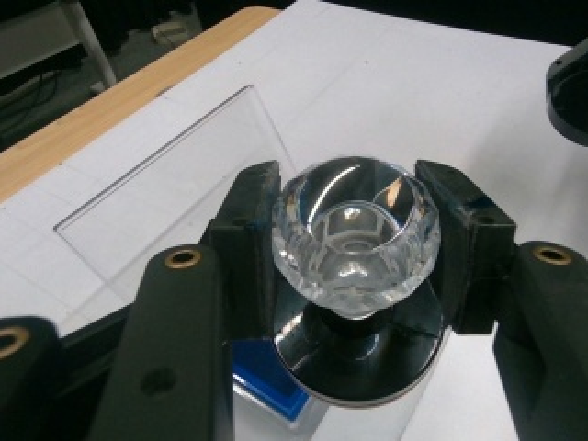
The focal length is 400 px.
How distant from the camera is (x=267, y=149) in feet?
0.886

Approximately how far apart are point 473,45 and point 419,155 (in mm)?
214

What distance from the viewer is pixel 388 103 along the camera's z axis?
0.384m

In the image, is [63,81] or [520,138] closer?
[520,138]

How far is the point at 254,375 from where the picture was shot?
0.209 m

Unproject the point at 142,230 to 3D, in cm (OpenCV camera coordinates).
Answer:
(-8.0, 0.5, 22.0)

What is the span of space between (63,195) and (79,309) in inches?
4.70

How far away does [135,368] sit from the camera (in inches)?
2.17

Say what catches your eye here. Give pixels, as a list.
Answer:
- stamp (355, 241)

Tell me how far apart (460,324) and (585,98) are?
0.190m

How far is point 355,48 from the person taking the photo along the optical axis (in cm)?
46.3

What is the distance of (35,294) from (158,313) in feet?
0.854

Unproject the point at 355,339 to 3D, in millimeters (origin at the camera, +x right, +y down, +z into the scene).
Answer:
(16, 31, 102)

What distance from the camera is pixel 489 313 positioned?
0.084 m

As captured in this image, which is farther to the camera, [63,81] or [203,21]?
[63,81]

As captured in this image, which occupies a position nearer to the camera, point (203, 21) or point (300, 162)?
point (300, 162)

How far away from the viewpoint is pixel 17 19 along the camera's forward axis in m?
1.483

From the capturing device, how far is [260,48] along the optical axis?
0.482 meters
